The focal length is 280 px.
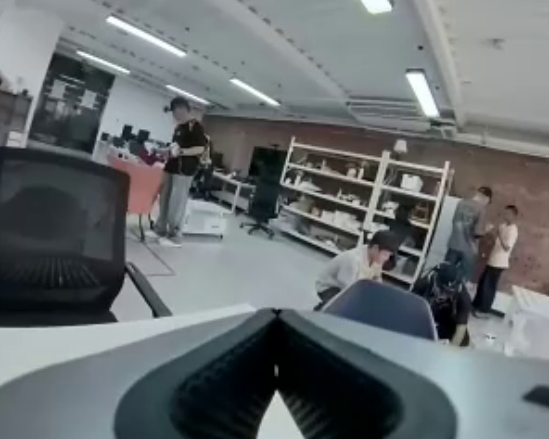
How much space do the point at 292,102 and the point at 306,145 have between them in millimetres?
900

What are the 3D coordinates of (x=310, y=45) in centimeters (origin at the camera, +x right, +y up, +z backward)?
(48.1, 221.4, -311.7)

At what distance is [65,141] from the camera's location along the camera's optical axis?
4379mm

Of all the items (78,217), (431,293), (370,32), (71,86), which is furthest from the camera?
(71,86)

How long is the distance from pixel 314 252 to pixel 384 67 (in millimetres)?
3103

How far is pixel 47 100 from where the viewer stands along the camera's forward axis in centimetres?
386.6

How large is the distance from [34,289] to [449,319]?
8.831 ft

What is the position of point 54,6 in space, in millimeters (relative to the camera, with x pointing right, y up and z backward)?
(-3617, 3330, -2967)

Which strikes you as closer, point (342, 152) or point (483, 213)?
point (483, 213)

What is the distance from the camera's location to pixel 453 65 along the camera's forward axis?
2.450m

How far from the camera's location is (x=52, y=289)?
77.3 centimetres

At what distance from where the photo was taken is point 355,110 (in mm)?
4412

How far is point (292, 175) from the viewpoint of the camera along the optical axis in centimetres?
531.6

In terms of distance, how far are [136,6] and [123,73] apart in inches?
71.84

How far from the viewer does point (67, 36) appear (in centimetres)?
355.8

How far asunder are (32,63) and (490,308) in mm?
8118

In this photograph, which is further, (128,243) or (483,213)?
(483,213)

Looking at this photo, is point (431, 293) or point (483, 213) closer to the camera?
point (431, 293)

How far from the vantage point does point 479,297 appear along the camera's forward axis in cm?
349.6

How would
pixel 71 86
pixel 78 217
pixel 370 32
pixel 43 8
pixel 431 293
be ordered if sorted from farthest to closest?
pixel 71 86 > pixel 43 8 > pixel 370 32 > pixel 431 293 > pixel 78 217

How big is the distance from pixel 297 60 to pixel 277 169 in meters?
2.233

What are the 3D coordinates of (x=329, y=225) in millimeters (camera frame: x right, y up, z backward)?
(948, -106, -4832)

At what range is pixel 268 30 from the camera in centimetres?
287.6
